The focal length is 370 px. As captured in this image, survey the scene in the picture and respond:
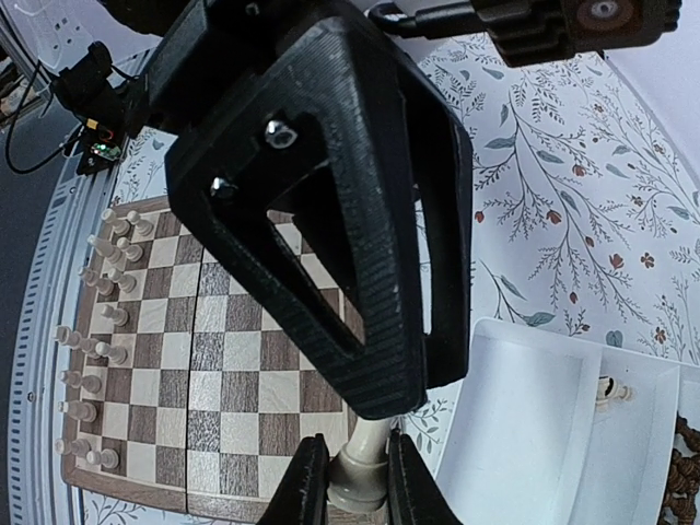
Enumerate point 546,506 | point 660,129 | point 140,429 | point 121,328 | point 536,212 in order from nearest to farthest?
point 546,506
point 140,429
point 121,328
point 536,212
point 660,129

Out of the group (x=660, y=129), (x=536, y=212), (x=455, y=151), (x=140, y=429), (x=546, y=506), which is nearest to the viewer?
(x=455, y=151)

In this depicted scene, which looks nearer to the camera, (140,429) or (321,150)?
(321,150)

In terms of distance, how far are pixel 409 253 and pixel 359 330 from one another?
19.7 cm

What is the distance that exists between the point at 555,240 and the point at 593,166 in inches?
4.55

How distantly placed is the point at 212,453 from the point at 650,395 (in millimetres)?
348

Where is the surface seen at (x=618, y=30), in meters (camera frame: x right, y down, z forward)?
(0.071, -0.061, 0.068)

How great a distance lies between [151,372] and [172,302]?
0.202ft

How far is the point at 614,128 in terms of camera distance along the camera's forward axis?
13.99 inches

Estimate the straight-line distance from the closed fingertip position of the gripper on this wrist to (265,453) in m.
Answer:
0.168

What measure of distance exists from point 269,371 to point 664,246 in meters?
0.385

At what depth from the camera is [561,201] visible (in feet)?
1.044

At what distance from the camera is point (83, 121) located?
43.2 cm

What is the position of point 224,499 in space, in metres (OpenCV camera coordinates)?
(-0.089, 0.168, 0.214)

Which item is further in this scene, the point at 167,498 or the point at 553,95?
the point at 553,95

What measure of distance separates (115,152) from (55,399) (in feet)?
1.020

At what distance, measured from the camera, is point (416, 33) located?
0.087 meters

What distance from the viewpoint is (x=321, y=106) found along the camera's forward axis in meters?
0.068

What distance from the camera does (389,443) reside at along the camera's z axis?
0.293 ft

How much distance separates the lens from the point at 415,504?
61 mm

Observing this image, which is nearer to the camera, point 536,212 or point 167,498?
point 167,498

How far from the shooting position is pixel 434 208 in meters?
0.103

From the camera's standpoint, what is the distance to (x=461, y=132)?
10.7 cm

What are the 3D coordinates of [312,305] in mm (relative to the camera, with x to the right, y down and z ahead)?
(-9, 10, 83)

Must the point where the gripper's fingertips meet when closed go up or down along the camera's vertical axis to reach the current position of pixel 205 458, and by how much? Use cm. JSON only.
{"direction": "down", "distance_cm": 9.1}

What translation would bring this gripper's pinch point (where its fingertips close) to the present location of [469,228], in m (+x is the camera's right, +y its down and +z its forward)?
(0.032, -0.061, 0.008)

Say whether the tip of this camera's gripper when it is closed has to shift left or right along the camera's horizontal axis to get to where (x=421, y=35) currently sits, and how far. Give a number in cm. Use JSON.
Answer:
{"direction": "right", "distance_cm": 1.7}
